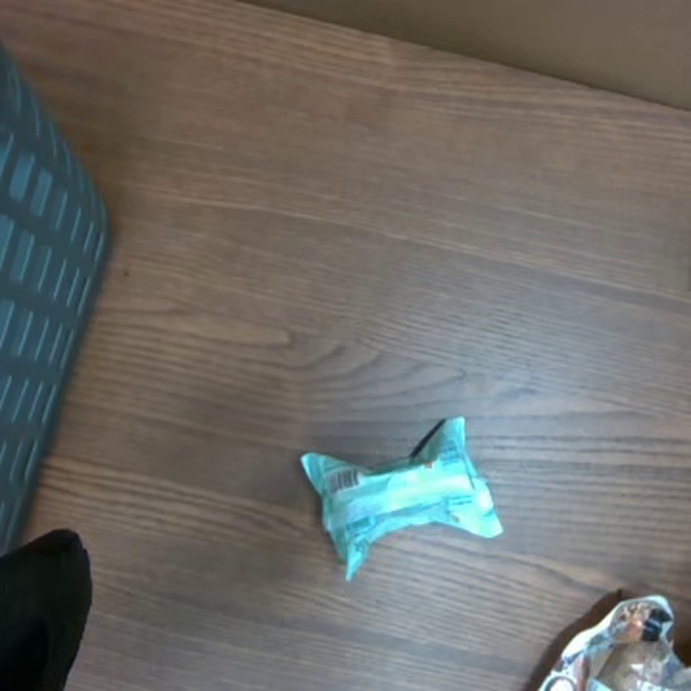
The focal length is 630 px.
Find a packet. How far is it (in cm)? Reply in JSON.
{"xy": [427, 490], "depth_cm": 40.7}
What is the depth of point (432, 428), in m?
0.458
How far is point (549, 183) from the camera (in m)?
0.493
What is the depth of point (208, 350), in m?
0.455
